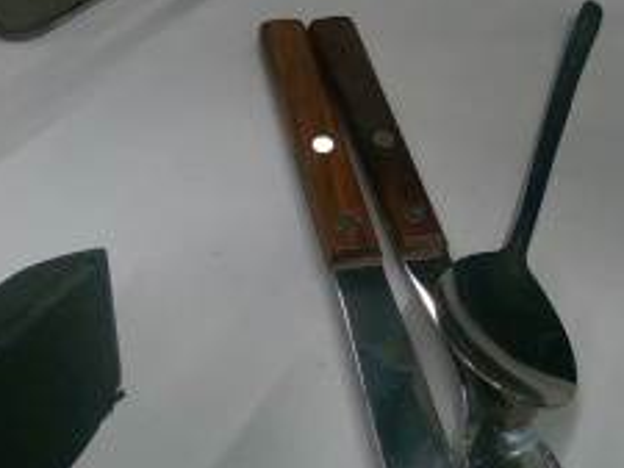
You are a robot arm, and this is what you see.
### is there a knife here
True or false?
True

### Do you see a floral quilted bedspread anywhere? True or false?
False

